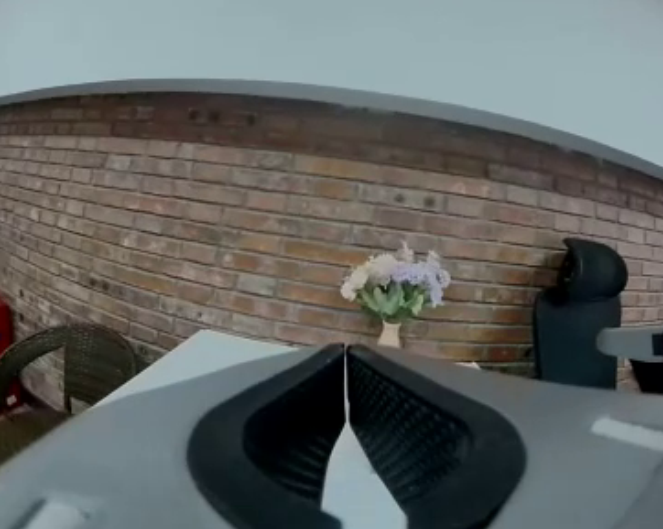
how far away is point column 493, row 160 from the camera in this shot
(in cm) About 68.4 centimeters from the camera.
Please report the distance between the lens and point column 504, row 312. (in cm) Roughly 74.1 centimeters.
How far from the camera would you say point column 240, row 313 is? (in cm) The camera is 78.3 centimeters from point column 240, row 313.
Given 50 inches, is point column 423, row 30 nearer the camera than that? yes
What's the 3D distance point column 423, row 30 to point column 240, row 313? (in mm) I get 912 millimeters.
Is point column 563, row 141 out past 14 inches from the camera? yes
